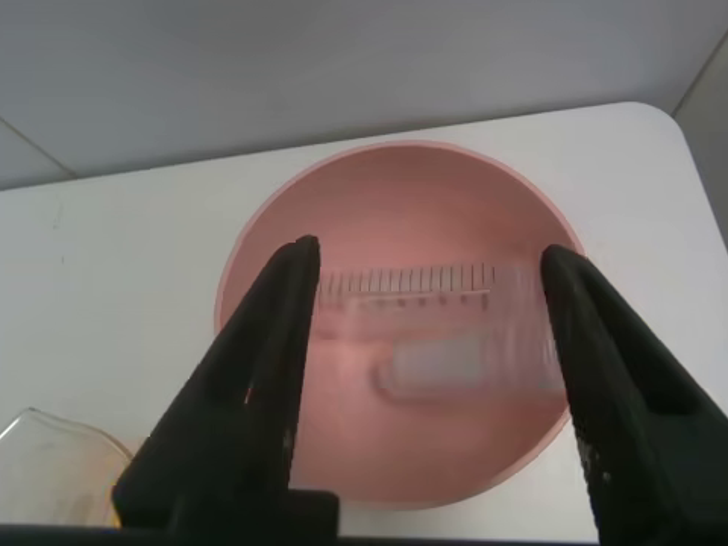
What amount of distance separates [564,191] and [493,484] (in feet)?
0.59

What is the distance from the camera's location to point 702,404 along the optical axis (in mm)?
82

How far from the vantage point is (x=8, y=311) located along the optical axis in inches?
12.01

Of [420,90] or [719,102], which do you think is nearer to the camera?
[420,90]

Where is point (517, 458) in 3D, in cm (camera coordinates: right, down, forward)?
(5.2, 6.2, 16.2)

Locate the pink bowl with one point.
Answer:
(393, 181)

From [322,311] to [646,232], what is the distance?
180 millimetres

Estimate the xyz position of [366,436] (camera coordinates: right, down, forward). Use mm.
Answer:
(1, 72, 217)

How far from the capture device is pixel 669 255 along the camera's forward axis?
0.833 ft

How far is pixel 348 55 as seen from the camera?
0.25 m

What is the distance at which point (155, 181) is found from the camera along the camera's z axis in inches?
12.73

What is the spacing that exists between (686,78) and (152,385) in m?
0.35

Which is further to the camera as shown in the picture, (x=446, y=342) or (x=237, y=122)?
(x=237, y=122)

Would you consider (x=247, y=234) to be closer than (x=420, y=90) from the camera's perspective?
Yes

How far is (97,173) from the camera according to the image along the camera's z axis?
334 mm

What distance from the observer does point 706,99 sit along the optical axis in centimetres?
29.7

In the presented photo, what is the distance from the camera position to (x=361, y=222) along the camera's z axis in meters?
0.25

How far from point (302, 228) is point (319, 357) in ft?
0.20
